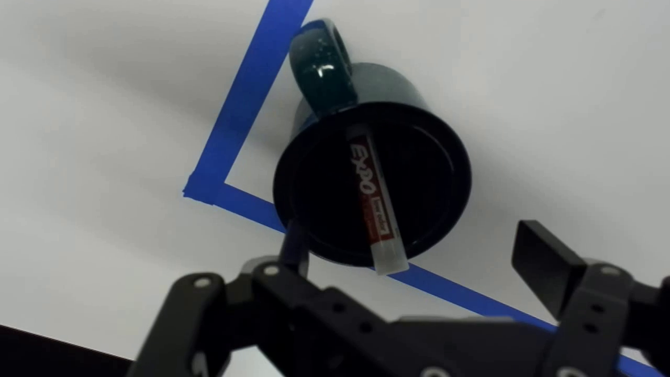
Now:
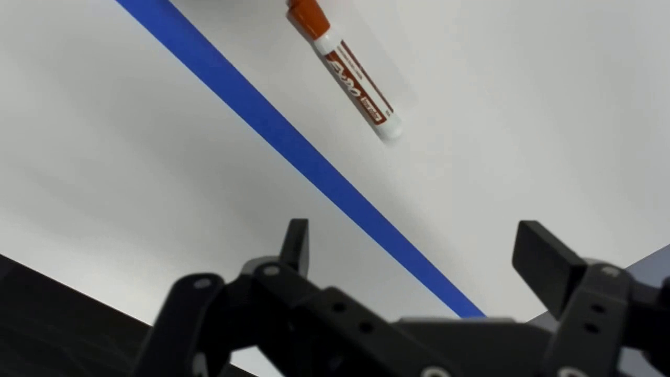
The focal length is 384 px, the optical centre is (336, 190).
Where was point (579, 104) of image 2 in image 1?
out of view
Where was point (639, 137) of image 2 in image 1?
out of view
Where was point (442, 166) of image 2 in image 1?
hidden
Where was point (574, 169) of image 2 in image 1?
out of view
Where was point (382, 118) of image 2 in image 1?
hidden
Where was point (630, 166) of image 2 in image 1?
out of view
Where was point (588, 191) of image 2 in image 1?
out of view
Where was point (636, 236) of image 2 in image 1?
out of view
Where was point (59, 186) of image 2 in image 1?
hidden
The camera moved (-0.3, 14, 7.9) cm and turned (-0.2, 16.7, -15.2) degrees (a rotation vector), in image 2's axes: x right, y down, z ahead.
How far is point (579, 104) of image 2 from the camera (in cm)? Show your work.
Match in image 1: out of view, so can't triangulate
Depth by eye ≈ 31.4 cm
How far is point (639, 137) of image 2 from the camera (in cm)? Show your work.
Match in image 1: out of view, so can't triangulate
Depth by eye ≈ 34.0 cm
